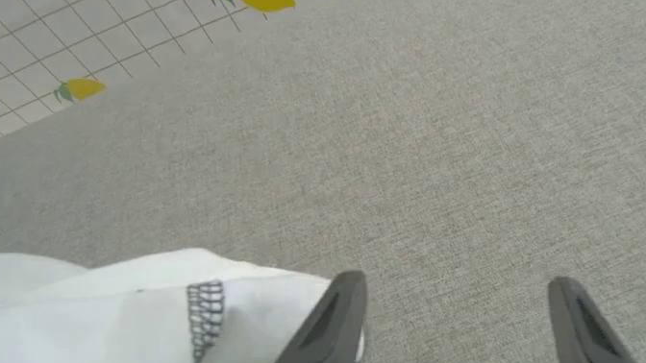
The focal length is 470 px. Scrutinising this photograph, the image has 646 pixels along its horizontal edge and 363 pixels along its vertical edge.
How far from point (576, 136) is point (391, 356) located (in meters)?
0.12

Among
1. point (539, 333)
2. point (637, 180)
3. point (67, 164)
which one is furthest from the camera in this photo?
point (67, 164)

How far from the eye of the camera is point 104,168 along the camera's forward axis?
295mm

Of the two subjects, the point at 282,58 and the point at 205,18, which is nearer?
the point at 282,58

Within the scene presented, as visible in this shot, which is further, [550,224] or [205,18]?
[205,18]

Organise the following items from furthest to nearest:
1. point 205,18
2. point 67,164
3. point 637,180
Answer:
point 205,18 → point 67,164 → point 637,180

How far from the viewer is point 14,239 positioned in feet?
0.90

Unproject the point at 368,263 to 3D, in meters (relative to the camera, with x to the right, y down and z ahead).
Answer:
(0.017, 0.032, 0.182)

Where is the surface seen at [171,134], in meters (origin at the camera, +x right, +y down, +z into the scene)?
(-0.081, -0.025, 0.295)

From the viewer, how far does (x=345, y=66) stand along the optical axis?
28.2 centimetres

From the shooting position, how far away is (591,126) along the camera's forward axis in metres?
0.19

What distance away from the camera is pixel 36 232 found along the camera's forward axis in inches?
10.74

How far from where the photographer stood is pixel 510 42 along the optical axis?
0.803ft

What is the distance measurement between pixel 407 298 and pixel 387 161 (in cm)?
7.0

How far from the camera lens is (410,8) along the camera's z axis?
0.31 meters

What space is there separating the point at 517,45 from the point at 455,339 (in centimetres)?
16.5

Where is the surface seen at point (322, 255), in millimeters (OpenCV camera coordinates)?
(0, 30, 193)

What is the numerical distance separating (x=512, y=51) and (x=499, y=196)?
3.84 inches

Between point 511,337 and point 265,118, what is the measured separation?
17.8cm

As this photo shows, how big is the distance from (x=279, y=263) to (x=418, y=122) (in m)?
0.09

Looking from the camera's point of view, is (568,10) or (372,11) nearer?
(568,10)

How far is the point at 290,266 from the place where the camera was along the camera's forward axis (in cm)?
19.5

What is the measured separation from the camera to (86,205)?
0.27 m
